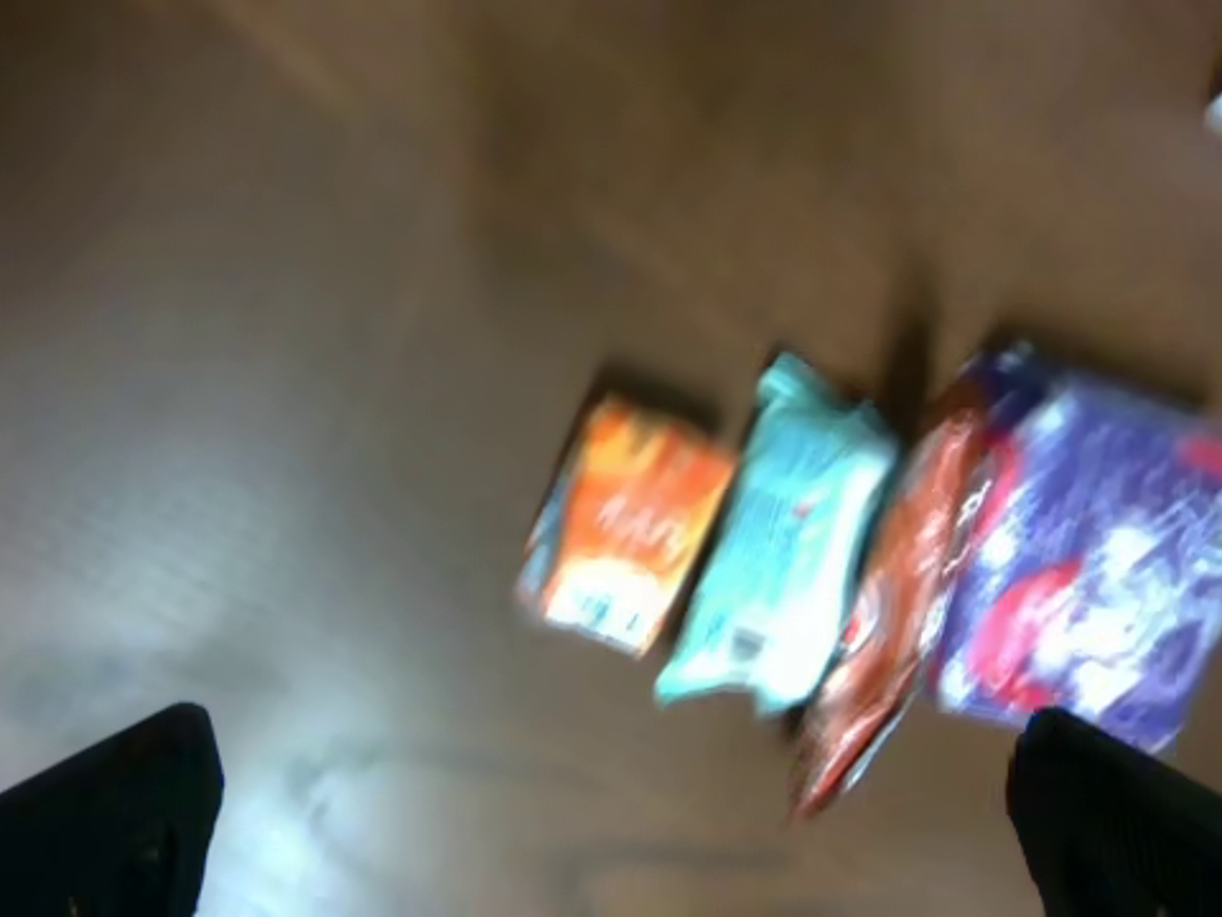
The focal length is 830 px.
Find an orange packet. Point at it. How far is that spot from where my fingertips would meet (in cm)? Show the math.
Where the fingertips would meet: pixel (604, 753), depth ≈ 9.5 cm
Orange packet: pixel (625, 518), depth ≈ 27.7 cm
Forward = object depth - fingertip depth = 27.7 - 9.5 = 18.2 cm
Right of the fingertips ≈ 0.5 cm
Down from the fingertips ≈ -1.4 cm
Straight-line distance = sqrt(forward^2 + right^2 + down^2) = sqrt(18.2^2 + 0.5^2 + (-1.4)^2) = 18.3 cm
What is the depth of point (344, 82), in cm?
26.8
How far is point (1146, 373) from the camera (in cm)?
36.2
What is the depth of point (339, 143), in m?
0.271
